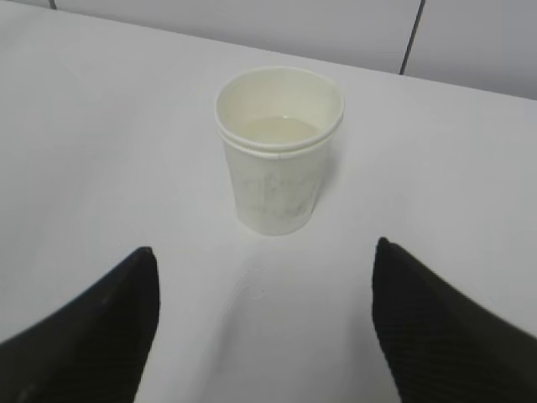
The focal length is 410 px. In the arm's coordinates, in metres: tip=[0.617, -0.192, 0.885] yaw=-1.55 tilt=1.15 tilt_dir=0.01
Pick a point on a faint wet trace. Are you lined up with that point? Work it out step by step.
Faint wet trace: at (252, 281)
Going straight down, the gripper lands at: (256, 391)
Gap right in the image ≈ -0.003 m
Gap up in the image ≈ 0.063 m
Image right, in the arm's axes = (cos(yaw), sin(yaw)) = (cos(-1.55), sin(-1.55)) = (0.021, -1.000)
Image up, in the arm's axes = (-sin(yaw), cos(yaw)) = (1.000, 0.021)
Move = gap right × image right + gap up × image up = -0.003 × (0.021, -1.000) + 0.063 × (1.000, 0.021) = (0.063, 0.004) m
Goal = tip + move = (0.617, -0.192) + (0.063, 0.004) = (0.680, -0.188) m
Distance to move = √(0.063² + 0.004²) = 0.063 m
Lined up (within 0.02 m)? 0.063 ≥ 0.02, so no
